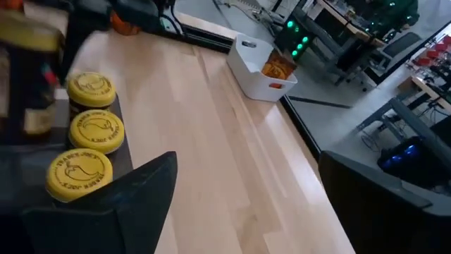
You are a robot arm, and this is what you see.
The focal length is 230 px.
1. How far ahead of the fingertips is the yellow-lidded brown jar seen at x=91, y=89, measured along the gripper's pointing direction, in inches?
6.4 inches.
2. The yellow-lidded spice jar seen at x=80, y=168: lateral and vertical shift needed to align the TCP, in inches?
Left by 5.3 inches, down by 1.9 inches.
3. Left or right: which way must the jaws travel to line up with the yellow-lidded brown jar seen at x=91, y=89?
Left.
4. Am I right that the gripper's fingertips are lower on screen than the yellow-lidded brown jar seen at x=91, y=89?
Yes.
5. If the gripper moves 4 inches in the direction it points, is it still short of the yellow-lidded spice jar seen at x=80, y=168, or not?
No.
